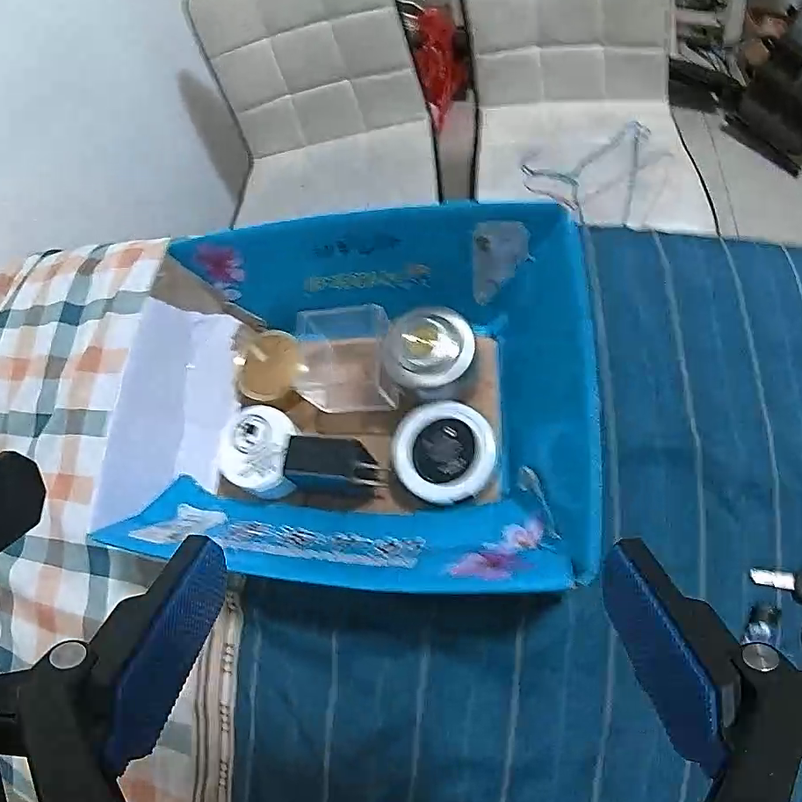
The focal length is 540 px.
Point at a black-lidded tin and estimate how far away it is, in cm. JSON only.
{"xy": [444, 452], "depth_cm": 37.9}
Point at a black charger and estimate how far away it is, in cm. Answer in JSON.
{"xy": [326, 471], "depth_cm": 36.9}
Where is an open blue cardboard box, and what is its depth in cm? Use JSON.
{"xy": [556, 397], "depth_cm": 32.8}
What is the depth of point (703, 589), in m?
0.331
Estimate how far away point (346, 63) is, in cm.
90.2
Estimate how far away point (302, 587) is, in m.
0.393
